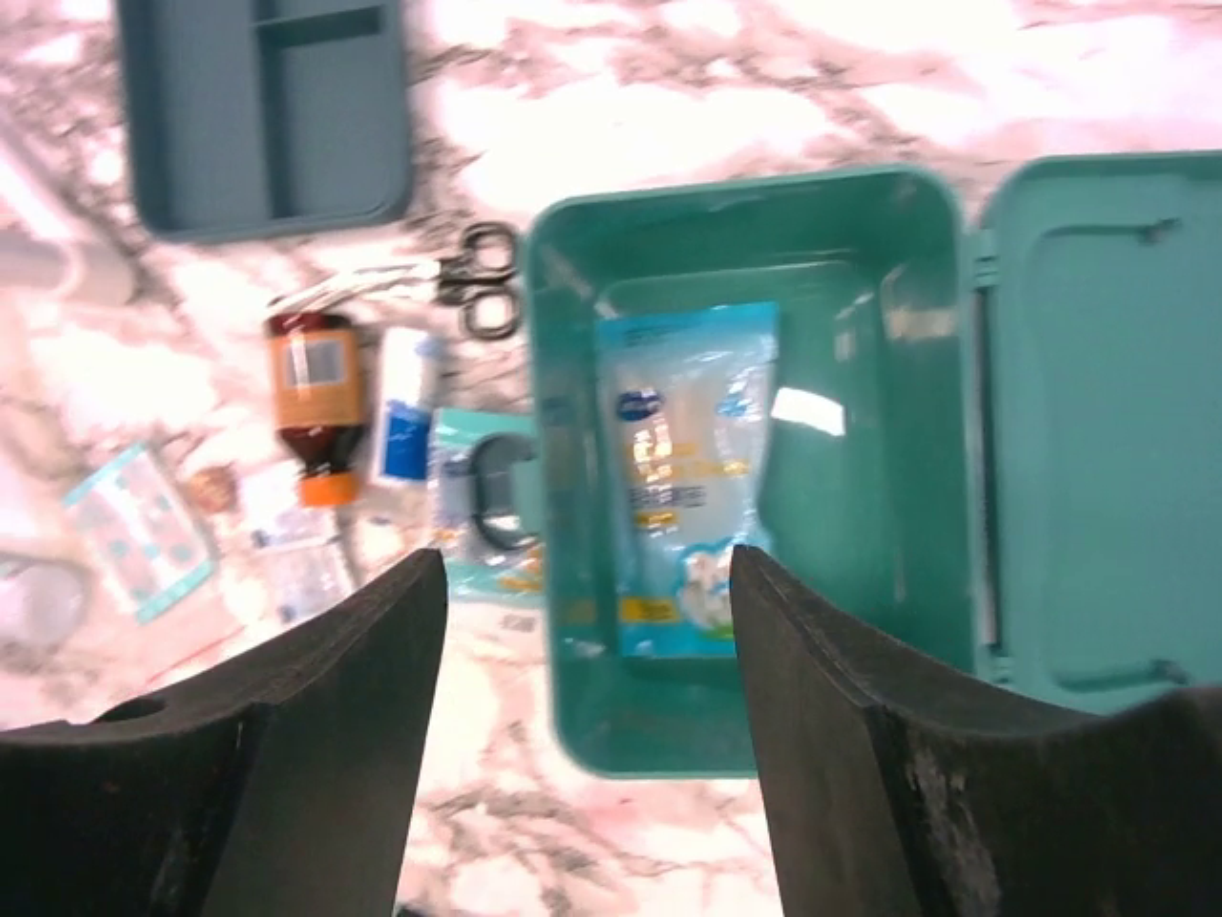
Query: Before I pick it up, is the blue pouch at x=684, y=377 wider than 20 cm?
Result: nope
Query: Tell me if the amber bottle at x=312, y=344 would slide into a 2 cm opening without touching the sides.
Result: nope
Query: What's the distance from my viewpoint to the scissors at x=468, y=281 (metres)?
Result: 0.402
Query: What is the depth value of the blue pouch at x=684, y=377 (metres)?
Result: 0.376
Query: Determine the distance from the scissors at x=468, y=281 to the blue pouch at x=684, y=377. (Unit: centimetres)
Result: 12.8
